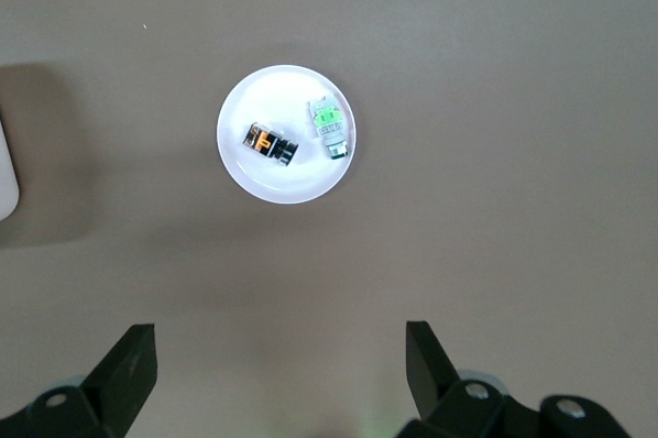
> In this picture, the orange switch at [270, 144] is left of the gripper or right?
Left.
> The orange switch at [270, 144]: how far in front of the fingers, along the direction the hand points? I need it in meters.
0.393 meters.
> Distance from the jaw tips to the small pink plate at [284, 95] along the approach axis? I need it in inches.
16.6 inches.
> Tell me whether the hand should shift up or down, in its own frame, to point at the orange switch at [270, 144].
Up.
